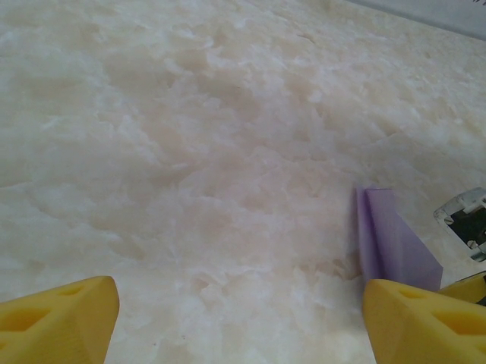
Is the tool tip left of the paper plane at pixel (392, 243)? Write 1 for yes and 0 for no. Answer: 1
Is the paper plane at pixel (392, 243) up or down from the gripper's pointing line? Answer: down
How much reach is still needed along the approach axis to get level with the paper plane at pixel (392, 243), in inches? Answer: 7.1
